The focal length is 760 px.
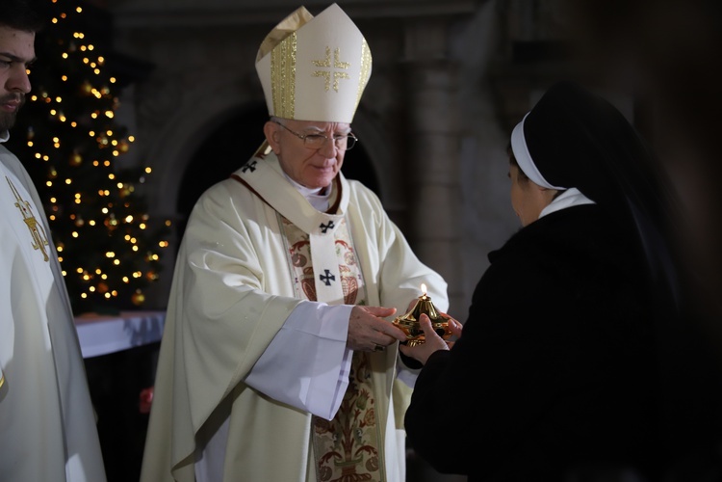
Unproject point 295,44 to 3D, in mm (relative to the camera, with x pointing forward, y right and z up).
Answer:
(3145, -274, 814)

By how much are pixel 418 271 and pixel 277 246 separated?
1.99 ft

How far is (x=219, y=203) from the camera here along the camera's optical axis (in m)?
3.01

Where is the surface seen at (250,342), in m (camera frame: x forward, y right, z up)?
(2.67, -0.39, -0.36)

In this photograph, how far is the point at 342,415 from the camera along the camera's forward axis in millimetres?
3006

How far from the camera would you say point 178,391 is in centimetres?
290

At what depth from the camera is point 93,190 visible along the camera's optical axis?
4648mm

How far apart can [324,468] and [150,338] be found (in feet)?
6.85

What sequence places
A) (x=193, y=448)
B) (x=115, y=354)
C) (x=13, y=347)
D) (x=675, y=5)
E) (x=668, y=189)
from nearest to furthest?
(x=668, y=189) < (x=13, y=347) < (x=193, y=448) < (x=675, y=5) < (x=115, y=354)

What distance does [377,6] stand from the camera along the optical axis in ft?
20.1

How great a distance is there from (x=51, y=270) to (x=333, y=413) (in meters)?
1.11

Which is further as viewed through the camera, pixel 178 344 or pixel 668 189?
pixel 178 344

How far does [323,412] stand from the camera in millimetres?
2650

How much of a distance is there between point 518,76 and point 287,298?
3.71 m

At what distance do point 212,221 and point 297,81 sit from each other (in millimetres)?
684

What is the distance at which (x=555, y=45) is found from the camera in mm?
5570

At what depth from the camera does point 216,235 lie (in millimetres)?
2898

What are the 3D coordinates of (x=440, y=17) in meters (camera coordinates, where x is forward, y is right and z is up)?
(6.07, 0.64, 1.79)

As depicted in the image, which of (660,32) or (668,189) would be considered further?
(660,32)

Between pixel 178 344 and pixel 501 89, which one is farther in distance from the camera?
pixel 501 89

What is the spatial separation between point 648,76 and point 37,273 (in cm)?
291

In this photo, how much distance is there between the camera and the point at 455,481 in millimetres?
5398

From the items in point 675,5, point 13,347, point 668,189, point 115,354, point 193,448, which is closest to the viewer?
point 668,189
